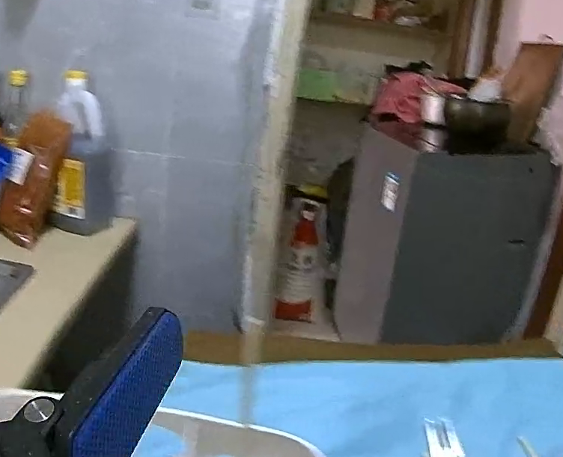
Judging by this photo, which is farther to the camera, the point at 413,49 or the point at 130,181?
the point at 413,49

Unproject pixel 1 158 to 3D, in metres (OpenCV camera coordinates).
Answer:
(-0.453, -0.096, 0.631)

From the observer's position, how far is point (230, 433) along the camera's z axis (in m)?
0.227

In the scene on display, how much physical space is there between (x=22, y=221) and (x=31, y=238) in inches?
1.14

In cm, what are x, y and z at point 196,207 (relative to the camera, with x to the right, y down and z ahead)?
(-14.9, -3.4, 79.5)

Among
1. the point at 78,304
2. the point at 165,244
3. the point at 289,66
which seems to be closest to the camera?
the point at 78,304

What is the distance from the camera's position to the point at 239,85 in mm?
726

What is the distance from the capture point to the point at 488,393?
1.357 ft

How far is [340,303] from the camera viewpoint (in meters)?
1.727

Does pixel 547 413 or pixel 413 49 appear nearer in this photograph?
pixel 547 413

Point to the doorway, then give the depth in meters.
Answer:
(473, 36), 1.781 meters

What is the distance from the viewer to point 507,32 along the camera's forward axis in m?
1.551

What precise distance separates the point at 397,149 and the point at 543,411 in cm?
94.9

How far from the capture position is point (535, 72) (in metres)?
1.263

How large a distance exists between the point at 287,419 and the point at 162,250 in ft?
1.670

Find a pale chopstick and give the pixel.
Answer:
(248, 395)

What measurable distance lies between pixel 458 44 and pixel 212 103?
59.88 inches

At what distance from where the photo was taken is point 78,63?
69.9 centimetres

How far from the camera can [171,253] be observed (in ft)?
2.699
